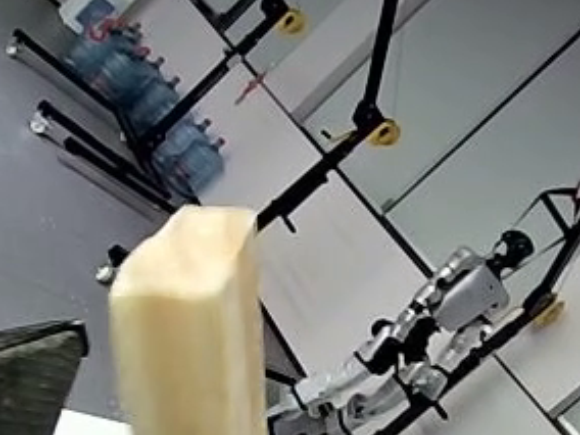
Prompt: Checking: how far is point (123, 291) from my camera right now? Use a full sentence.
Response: From the viewpoint of this photo, point (123, 291) is 7.1 cm away.

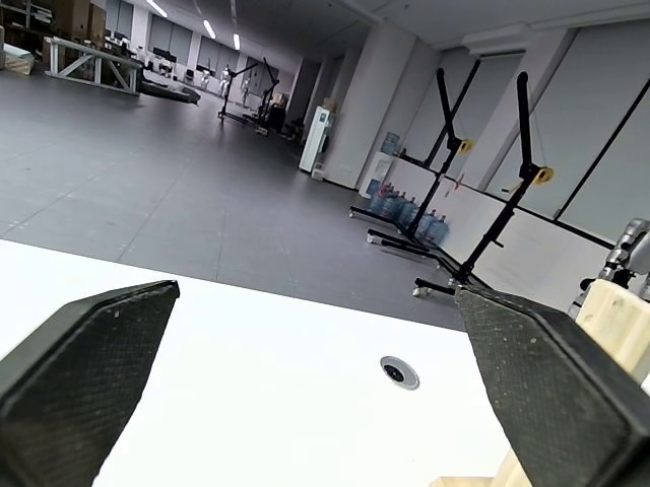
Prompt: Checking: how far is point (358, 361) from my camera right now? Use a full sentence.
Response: From the viewpoint of this photo, point (358, 361) is 41.4 cm away.

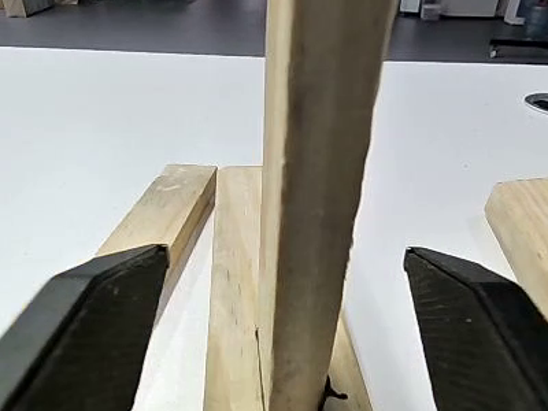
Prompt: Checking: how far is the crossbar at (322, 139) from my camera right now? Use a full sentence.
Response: From the viewpoint of this photo, the crossbar at (322, 139) is 5.0 cm away.

